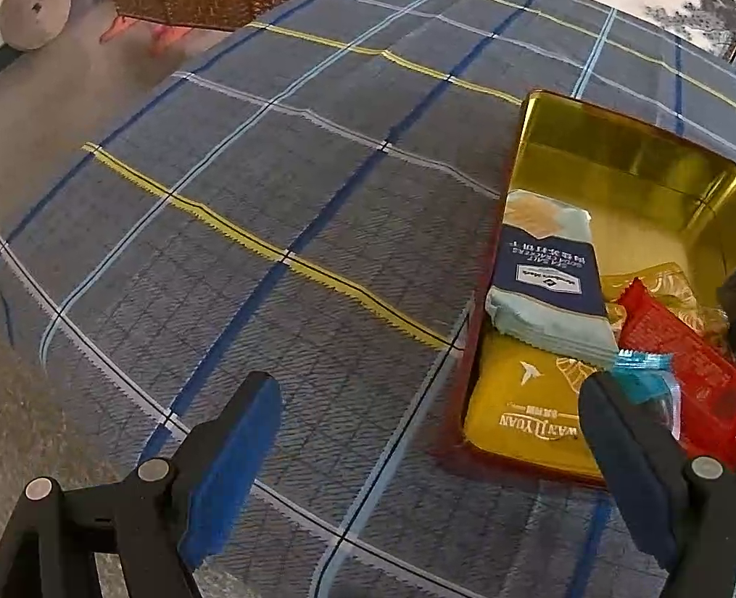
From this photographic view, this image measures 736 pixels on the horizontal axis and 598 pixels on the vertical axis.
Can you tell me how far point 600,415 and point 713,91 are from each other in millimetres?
511

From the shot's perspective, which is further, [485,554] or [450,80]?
[450,80]

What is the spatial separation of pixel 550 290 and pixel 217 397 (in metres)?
0.162

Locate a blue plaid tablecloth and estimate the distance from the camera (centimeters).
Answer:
[300,170], 28.2 centimeters

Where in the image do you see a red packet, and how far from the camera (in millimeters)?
(695, 382), 166 millimeters

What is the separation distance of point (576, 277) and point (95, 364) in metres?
0.252

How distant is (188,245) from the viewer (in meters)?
0.253

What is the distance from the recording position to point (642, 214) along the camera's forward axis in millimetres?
263

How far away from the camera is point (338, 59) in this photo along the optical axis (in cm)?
35.3

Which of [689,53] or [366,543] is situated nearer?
[366,543]

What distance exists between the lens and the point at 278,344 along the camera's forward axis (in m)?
0.221

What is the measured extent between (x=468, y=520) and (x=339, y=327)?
0.112 metres

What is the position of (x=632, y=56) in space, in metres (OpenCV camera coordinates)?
(0.293, -0.273, 0.384)

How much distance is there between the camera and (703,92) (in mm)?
358

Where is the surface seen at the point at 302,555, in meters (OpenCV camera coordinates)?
(-0.031, 0.109, 0.167)

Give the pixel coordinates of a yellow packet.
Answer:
[526, 403]

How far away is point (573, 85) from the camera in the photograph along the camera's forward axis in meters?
0.340

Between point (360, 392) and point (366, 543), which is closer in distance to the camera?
point (366, 543)

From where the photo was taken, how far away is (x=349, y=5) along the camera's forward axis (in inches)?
16.26

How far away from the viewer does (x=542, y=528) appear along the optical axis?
172 mm
